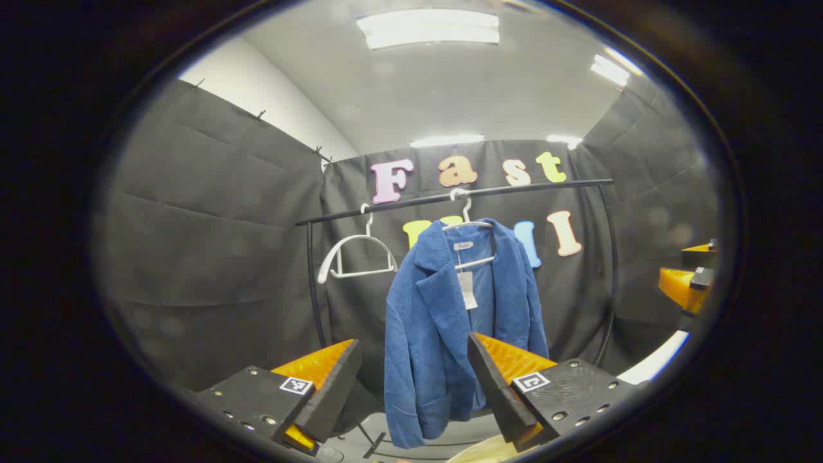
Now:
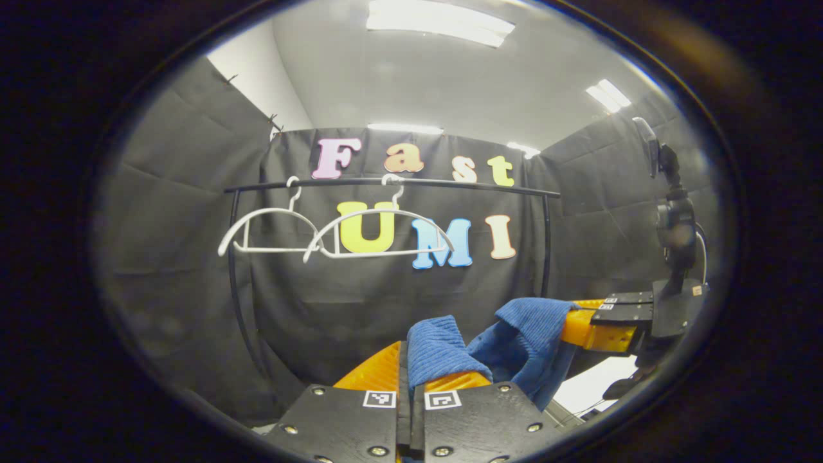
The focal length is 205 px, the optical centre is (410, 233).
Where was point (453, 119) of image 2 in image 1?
[487, 124]
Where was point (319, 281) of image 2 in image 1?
hidden
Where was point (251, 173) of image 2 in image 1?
[313, 206]
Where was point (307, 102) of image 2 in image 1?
[345, 130]
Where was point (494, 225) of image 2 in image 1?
[556, 222]
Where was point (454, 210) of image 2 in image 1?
[515, 214]
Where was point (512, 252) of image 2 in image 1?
[578, 247]
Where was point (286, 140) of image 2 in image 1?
[338, 170]
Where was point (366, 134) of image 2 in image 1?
[414, 153]
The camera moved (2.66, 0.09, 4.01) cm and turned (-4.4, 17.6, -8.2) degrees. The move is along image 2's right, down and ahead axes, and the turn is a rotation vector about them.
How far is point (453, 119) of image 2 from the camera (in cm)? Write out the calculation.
Same point in image 1: (487, 124)
Lens distortion: too large to triangulate
Estimated depth ≈ 236.4 cm
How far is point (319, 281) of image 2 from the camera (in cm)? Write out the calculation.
Same point in image 1: hidden, so can't triangulate
Estimated depth ≈ 94.3 cm
